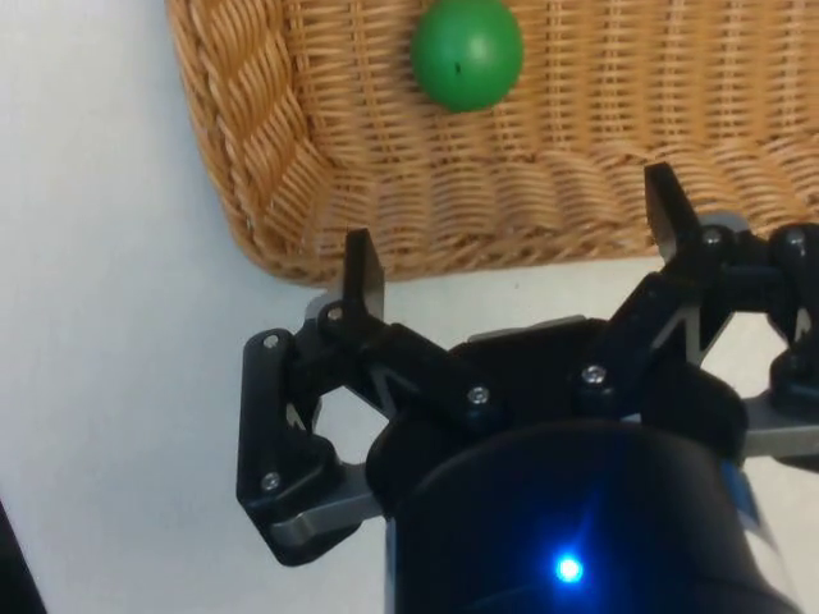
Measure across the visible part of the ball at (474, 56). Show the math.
Real span ≈ 4.5 cm
Edges: (411, 56), (522, 56)
Span in the image = 522 − 411 = 111 px
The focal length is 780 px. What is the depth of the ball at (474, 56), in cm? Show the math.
Depth = focal length × real span / span in the image = 780 × 4.5 / 111 = 31.6 cm
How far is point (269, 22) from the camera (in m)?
0.31
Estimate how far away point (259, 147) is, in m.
0.32
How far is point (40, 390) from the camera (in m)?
0.43
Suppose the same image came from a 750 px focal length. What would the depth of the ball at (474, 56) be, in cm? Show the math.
Depth = focal length × real span / span in the image = 750 × 4.5 / 111 = 30.4 cm
